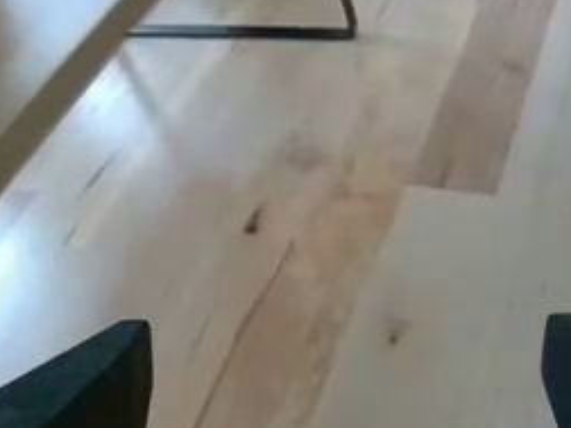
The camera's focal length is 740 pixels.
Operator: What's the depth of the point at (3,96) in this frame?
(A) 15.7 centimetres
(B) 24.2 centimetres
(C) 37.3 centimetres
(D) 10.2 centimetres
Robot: (B) 24.2 centimetres
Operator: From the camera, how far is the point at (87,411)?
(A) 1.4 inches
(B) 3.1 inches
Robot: (B) 3.1 inches
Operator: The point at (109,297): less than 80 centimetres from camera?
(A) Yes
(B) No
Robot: (A) Yes
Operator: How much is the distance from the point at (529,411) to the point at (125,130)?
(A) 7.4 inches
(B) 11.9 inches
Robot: (B) 11.9 inches
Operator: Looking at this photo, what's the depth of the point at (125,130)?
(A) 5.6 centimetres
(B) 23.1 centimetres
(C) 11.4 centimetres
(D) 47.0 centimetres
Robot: (D) 47.0 centimetres
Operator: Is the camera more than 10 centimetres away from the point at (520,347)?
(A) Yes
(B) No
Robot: (A) Yes
